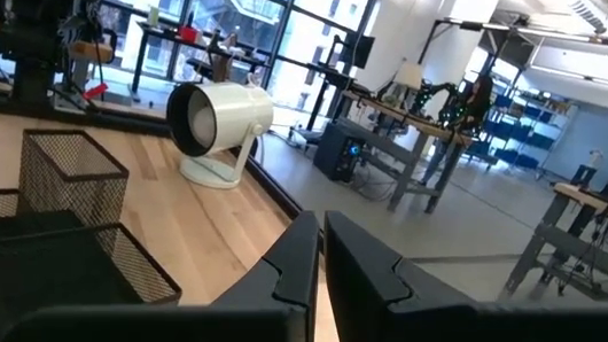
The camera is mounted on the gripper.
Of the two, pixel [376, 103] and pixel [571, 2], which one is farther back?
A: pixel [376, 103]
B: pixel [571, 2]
B
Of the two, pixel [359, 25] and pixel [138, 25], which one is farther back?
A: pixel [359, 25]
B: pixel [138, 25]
A
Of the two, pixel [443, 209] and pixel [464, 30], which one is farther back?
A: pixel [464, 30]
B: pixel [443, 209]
A
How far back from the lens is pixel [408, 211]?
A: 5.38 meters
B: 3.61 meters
B
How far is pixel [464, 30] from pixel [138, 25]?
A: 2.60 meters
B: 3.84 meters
B
